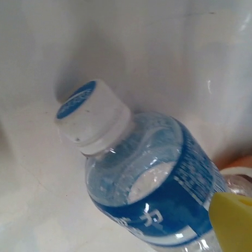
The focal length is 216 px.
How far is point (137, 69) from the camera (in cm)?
11.9
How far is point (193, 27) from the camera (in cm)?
12.2
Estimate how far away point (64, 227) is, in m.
0.156
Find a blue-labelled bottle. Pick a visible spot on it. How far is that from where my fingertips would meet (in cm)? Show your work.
Where the fingertips would meet: pixel (99, 200), depth ≈ 9.4 cm
Blue-labelled bottle: pixel (155, 192), depth ≈ 9.0 cm
Forward = object depth − fingertip depth = 9.0 − 9.4 = -0.4 cm
Right of the fingertips ≈ 2.4 cm
Down from the fingertips ≈ -0.5 cm
Distance = √(forward² + right² + down²) = √((-0.4)² + 2.4² + (-0.5)²) = 2.5 cm
